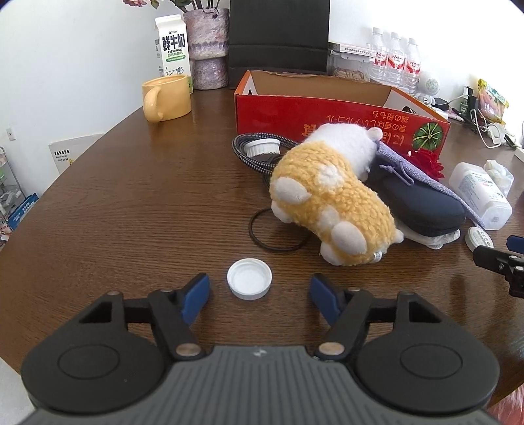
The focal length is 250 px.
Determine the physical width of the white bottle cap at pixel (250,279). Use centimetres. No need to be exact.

Roughly 3 centimetres.

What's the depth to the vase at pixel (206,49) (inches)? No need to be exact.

The vase at pixel (206,49) sits about 20 inches away.

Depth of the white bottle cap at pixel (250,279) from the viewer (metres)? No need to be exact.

Somewhere near 0.16 metres.

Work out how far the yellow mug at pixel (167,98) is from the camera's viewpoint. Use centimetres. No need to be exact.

Approximately 39 centimetres.

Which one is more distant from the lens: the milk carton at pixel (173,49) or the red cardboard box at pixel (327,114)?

Looks like the milk carton.

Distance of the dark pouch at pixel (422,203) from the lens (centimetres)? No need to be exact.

Roughly 16 centimetres.

